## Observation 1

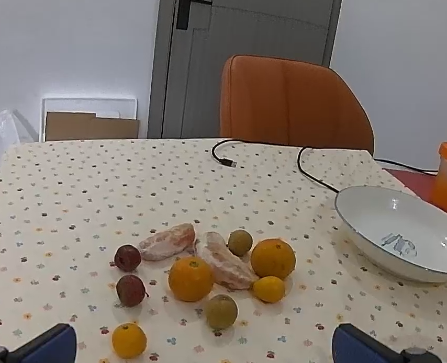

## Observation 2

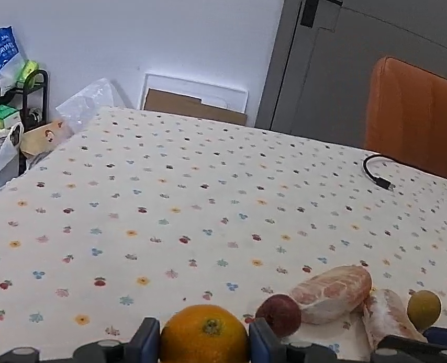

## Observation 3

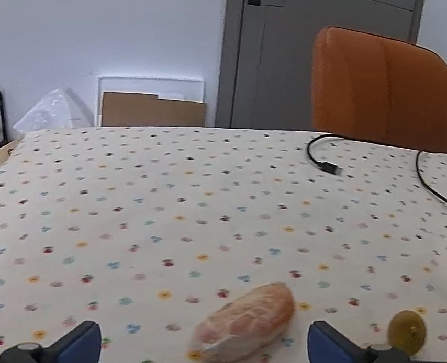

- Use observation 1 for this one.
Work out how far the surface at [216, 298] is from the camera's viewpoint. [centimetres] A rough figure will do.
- About 30 centimeters.
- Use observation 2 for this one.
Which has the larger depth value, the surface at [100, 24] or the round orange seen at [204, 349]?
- The surface at [100, 24].
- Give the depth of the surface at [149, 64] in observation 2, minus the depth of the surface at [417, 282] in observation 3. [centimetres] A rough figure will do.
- 140 centimeters.
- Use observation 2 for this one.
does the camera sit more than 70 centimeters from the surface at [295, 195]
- No.
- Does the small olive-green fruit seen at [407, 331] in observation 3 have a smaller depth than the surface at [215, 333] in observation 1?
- Yes.
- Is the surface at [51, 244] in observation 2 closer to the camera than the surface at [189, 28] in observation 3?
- Yes.
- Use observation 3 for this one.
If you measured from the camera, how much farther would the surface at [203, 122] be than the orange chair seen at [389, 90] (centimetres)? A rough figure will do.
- About 97 centimeters.
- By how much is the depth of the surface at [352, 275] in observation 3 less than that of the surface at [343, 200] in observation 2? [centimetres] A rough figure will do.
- 11 centimeters.
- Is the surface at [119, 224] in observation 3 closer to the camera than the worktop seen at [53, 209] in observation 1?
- Yes.
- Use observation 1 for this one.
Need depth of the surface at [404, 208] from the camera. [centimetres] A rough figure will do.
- About 52 centimeters.
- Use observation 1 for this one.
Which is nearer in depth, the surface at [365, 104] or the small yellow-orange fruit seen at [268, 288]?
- The small yellow-orange fruit seen at [268, 288].
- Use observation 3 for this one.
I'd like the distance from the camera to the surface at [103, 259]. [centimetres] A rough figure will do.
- About 26 centimeters.
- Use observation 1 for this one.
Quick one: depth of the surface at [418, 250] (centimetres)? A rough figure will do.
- About 45 centimeters.
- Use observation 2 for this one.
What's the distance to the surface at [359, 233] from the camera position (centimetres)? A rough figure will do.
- About 33 centimeters.
